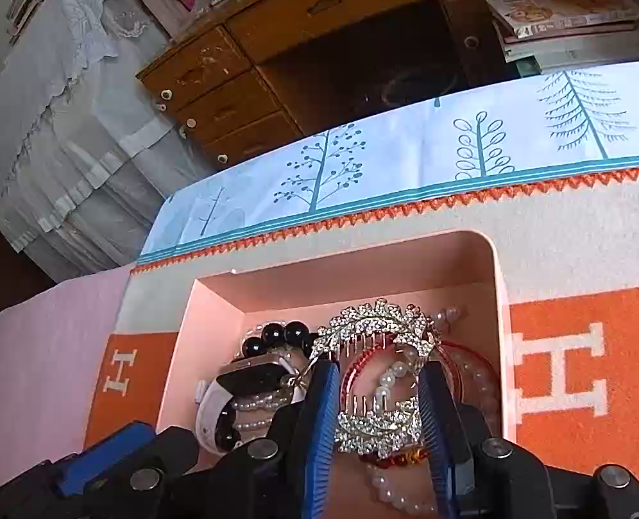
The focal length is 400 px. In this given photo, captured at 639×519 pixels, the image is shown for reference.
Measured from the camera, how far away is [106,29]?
0.968 meters

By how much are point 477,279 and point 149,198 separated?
133.1 cm

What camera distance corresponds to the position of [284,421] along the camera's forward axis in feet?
0.303

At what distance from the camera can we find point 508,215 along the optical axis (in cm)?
20.2

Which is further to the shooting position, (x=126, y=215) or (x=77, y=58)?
(x=126, y=215)

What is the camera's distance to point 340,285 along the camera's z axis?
213 millimetres

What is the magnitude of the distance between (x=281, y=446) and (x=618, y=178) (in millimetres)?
218

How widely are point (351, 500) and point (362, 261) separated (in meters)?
0.117

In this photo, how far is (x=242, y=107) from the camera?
106.2cm

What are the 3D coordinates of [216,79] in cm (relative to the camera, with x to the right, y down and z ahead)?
(-29.7, -49.2, 98.2)

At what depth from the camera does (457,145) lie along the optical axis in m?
0.255

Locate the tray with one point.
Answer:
(494, 287)

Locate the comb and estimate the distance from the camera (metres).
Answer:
[379,332], 0.175 metres

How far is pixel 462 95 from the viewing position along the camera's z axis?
0.932 ft

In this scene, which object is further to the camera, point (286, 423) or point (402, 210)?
point (402, 210)

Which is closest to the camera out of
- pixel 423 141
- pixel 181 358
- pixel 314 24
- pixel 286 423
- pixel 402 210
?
pixel 286 423

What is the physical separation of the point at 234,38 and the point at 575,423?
3.375 feet

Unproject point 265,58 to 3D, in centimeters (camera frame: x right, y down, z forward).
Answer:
(-15.2, -51.7, 91.7)

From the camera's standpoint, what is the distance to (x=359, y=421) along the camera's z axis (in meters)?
0.157
